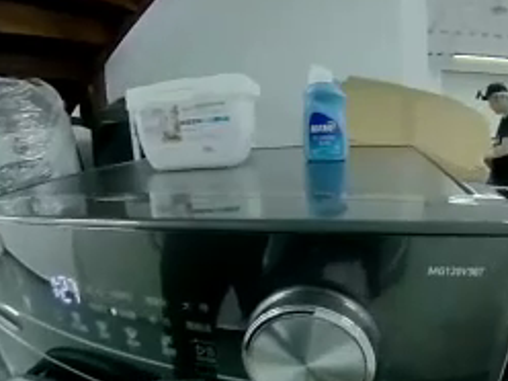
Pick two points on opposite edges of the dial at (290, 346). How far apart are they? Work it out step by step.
Real size ≈ 6.2 cm
Edges: (242, 338), (375, 360)
Size in pixels = sqrt((375 - 242)^2 + (360 - 338)^2) = 135 px
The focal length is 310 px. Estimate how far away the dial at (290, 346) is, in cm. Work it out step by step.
Depth = focal length * real size / size in pixels = 310 * 6.2 / 135 = 14.2 cm
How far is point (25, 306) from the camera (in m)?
0.22
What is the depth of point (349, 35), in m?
1.33
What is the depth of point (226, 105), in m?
0.33
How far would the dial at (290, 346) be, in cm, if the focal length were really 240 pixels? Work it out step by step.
Depth = focal length * real size / size in pixels = 240 * 6.2 / 135 = 11.0 cm
